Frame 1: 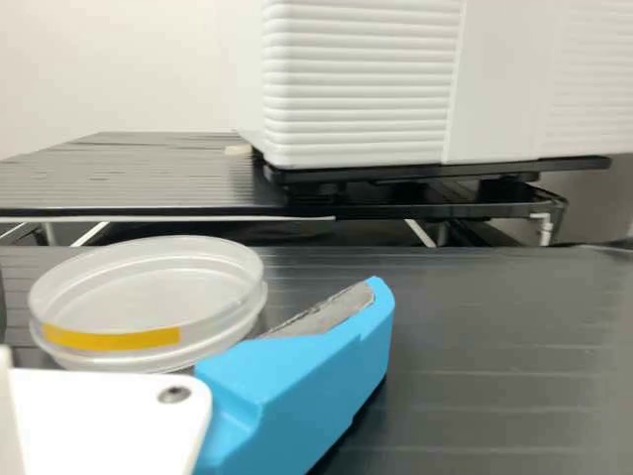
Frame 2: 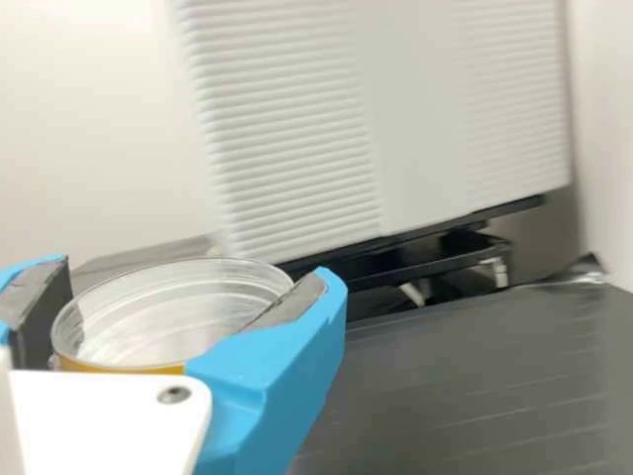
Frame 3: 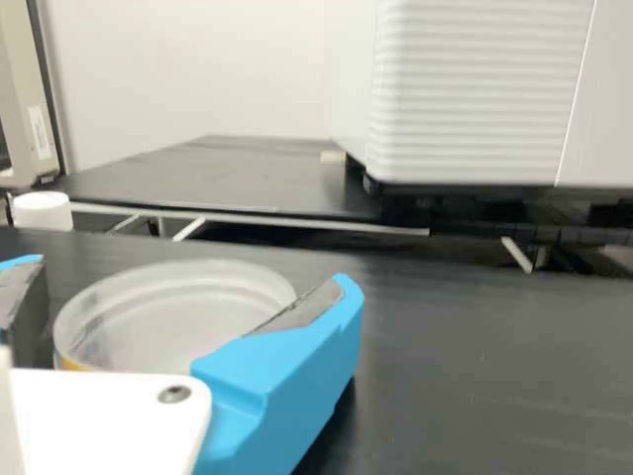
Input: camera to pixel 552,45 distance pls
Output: The distance between the camera and pixel 552,45 comes out to 0.284 meters.
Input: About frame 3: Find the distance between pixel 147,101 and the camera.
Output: Pixel 147,101 is at a depth of 1.017 meters.
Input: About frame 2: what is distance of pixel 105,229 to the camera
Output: Pixel 105,229 has a depth from the camera of 0.985 meters.
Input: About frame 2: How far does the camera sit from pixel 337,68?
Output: Judging by eye, pixel 337,68 is 0.338 meters from the camera.
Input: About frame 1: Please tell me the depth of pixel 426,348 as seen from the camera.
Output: The distance between the lens and pixel 426,348 is 0.174 meters.
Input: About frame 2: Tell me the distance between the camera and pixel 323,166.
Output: The picture puts pixel 323,166 at a depth of 0.350 meters.
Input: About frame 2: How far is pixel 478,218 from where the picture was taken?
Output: Pixel 478,218 lies at roughly 0.403 meters from the camera.
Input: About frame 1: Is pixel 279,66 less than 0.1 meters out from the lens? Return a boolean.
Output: False
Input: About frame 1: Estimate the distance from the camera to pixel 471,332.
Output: Judging by eye, pixel 471,332 is 0.186 meters from the camera.
